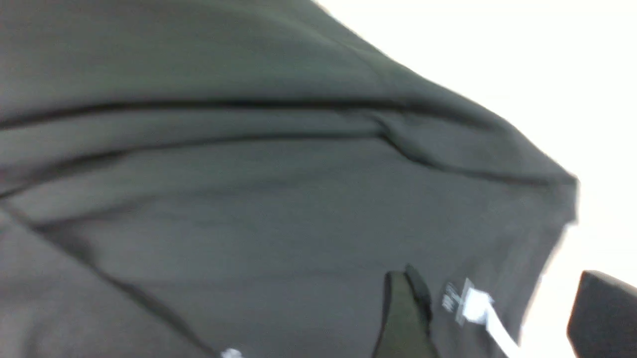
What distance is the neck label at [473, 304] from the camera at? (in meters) 0.310 meters.
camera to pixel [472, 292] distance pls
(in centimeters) 31.1 centimeters.
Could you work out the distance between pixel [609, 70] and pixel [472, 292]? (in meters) 0.195 meters.
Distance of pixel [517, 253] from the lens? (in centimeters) 31.7 centimeters.
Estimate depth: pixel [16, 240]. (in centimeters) 28.2 centimeters.
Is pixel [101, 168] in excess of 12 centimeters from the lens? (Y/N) Y.
